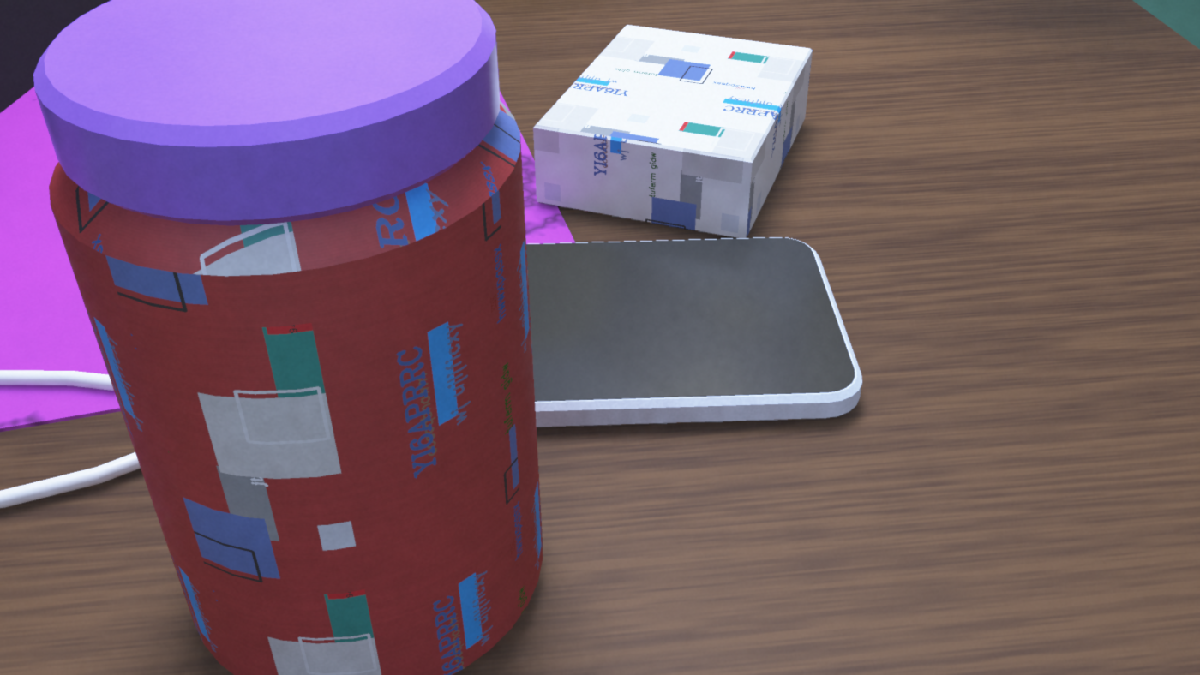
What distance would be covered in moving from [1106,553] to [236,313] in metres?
0.193

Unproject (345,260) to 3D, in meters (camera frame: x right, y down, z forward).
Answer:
(-0.035, -0.011, 0.156)

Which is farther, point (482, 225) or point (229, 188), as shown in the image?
point (482, 225)

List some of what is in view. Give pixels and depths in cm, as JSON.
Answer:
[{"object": "box", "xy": [675, 130], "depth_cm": 35.0}]

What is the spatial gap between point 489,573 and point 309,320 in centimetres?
7.2

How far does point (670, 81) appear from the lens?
379mm

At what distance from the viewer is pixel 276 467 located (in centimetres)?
17.5

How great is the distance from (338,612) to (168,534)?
0.035 m

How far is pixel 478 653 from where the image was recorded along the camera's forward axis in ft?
0.719

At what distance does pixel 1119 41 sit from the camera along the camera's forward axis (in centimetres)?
47.9

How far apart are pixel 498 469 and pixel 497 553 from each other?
20 mm

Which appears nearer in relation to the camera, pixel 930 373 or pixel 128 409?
pixel 128 409

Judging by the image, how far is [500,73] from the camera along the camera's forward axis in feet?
1.500

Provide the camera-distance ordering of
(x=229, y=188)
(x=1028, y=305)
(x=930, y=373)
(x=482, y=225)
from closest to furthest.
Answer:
(x=229, y=188) → (x=482, y=225) → (x=930, y=373) → (x=1028, y=305)

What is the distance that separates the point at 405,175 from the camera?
158 millimetres

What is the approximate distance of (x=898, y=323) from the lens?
318 millimetres

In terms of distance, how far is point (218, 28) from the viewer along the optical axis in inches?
6.79

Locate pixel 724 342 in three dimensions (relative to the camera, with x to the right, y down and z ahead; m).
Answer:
(0.033, 0.001, 0.296)
